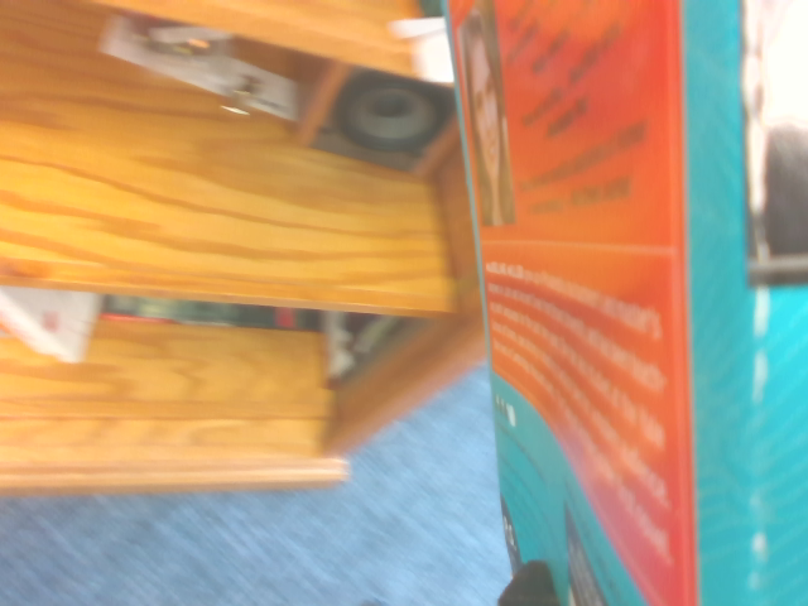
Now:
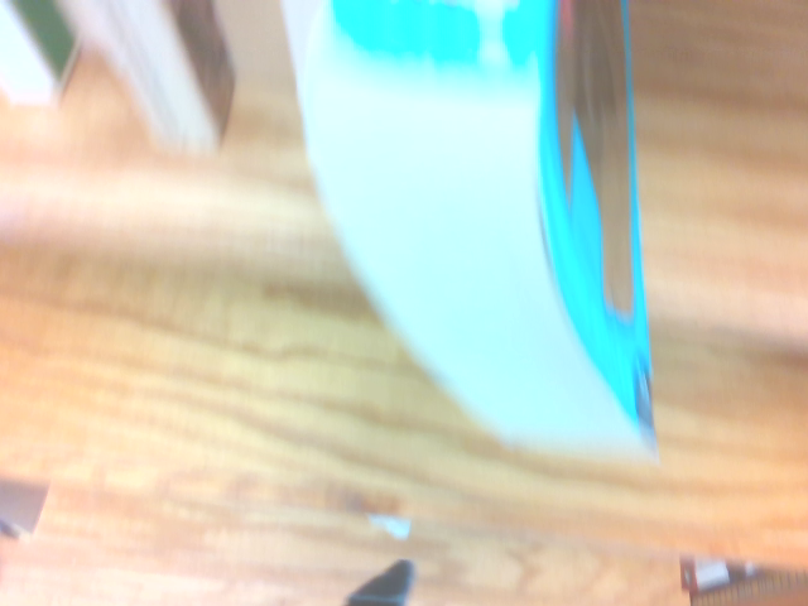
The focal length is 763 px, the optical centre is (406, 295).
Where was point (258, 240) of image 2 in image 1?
out of view
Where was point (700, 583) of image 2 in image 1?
[332, 376]
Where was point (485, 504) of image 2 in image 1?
[128, 270]
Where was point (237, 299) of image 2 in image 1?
out of view
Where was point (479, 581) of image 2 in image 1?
[149, 395]
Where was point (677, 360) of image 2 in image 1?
[286, 169]
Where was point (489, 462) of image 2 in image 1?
[131, 240]
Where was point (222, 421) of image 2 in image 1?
out of view
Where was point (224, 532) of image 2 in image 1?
out of view
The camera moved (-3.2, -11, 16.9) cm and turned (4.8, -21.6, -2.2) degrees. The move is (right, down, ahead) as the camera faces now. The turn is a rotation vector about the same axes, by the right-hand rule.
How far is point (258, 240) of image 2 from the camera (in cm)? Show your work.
In image 1: out of view, so can't triangulate
Estimated depth ≈ 20.7 cm
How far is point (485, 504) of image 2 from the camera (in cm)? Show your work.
In image 1: (128, 270)
Lens distortion: small
With the camera's turn undone = (128, 270) rotated by (-4.8, 21.6, 2.2) degrees = (427, 330)
Disparity in y = 330 - 504 = -174 px
Pixels from centre = 330 - 295 = 35 px
Depth = (focal length · move down - pixels from centre · move ahead) / disparity = (763 · (-11) - 35 · 16.9) / (-174) = (-8393 - 591.5) / (-174) = -8984.5 / (-174) = 51.6 cm
